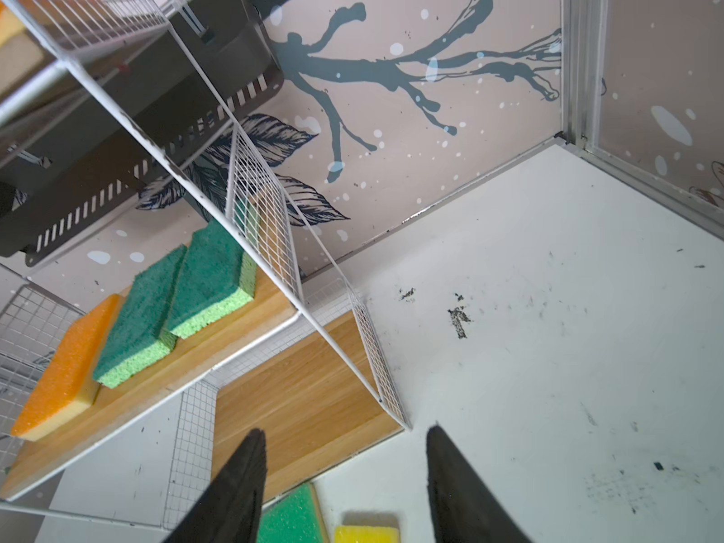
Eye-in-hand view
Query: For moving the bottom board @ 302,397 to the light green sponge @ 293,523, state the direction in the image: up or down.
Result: down
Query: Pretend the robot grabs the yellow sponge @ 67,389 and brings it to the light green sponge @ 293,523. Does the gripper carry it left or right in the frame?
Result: right
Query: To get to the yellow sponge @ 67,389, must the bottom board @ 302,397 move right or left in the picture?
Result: left
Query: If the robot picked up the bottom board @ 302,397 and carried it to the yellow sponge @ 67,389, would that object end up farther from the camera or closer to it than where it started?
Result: closer
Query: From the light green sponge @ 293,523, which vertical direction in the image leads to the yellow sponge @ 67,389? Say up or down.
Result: up
